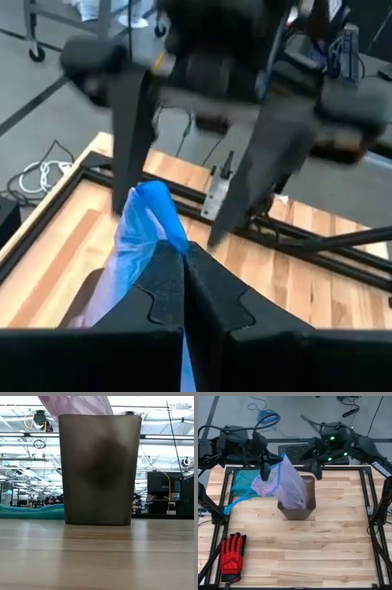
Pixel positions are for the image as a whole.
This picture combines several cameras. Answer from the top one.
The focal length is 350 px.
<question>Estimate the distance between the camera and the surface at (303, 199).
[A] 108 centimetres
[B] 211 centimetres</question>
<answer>[B] 211 centimetres</answer>
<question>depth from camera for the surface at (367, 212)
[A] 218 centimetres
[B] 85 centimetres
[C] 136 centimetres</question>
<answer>[A] 218 centimetres</answer>
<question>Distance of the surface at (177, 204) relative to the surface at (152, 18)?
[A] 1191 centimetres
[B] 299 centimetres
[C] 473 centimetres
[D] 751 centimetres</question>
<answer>[B] 299 centimetres</answer>
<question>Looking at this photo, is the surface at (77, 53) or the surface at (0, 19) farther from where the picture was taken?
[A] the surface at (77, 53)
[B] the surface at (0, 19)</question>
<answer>[B] the surface at (0, 19)</answer>
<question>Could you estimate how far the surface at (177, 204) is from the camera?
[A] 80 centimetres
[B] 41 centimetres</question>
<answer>[A] 80 centimetres</answer>
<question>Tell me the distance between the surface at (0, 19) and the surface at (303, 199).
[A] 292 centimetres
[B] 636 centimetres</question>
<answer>[A] 292 centimetres</answer>
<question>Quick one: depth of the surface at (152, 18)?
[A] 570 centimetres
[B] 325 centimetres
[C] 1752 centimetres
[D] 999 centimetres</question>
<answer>[B] 325 centimetres</answer>
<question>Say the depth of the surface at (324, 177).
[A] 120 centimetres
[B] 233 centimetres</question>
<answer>[B] 233 centimetres</answer>
